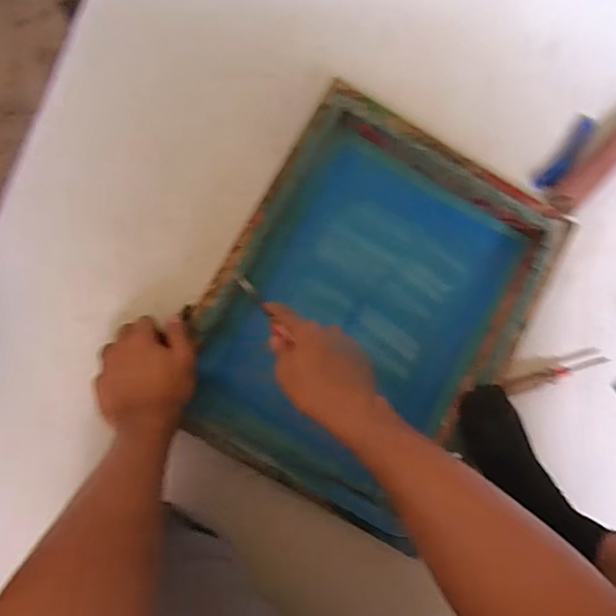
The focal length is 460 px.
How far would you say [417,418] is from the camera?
23.37 inches

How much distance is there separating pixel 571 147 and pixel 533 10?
20.9cm

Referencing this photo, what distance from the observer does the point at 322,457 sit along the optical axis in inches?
20.98

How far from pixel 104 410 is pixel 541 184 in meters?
0.61

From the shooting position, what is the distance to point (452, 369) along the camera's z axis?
600mm

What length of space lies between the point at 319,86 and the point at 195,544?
55.5 cm

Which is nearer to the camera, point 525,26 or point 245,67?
point 245,67

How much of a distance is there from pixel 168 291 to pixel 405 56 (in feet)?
1.52

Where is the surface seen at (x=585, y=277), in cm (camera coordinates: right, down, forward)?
(36.4, -4.0, 60.9)

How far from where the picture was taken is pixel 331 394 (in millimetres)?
412

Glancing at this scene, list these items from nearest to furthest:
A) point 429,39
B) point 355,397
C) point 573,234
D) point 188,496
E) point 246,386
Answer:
1. point 355,397
2. point 188,496
3. point 246,386
4. point 573,234
5. point 429,39

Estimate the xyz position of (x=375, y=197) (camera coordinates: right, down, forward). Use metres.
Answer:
(0.086, -0.142, 0.596)

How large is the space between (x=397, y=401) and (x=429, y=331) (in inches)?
3.93

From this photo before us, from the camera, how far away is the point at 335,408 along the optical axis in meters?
0.41

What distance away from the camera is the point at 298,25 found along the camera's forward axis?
0.61 m

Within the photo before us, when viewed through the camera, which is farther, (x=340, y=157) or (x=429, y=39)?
(x=429, y=39)

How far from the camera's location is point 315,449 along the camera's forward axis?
535 millimetres

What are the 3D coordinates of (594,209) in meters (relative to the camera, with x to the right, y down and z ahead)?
(0.379, -0.131, 0.615)

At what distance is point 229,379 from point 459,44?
1.832ft

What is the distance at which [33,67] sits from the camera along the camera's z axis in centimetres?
57.7

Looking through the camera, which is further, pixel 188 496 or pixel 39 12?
pixel 39 12

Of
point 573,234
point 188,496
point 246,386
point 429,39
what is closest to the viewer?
point 188,496

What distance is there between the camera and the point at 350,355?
43.0 cm
